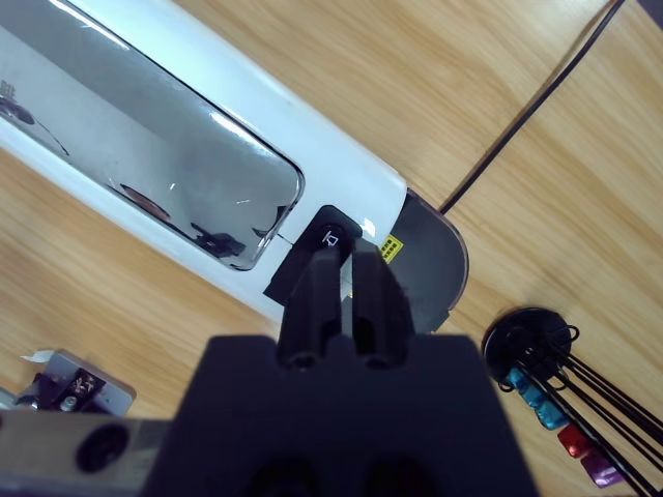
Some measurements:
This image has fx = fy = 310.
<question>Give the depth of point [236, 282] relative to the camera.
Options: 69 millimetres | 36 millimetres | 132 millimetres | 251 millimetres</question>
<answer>132 millimetres</answer>
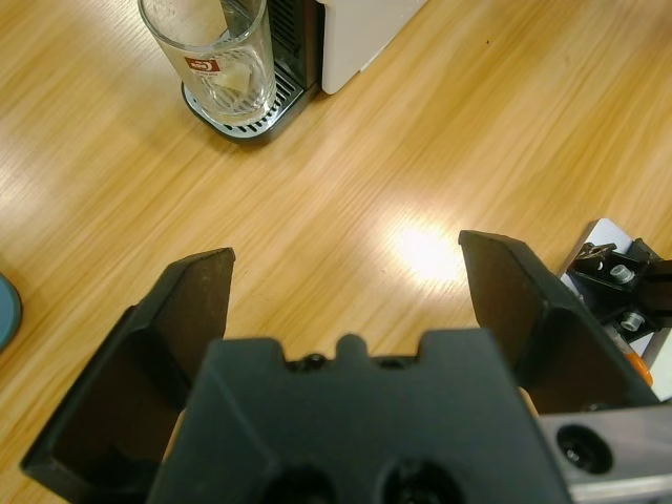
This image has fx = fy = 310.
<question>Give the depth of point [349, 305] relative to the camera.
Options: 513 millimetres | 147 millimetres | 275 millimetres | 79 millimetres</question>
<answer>275 millimetres</answer>
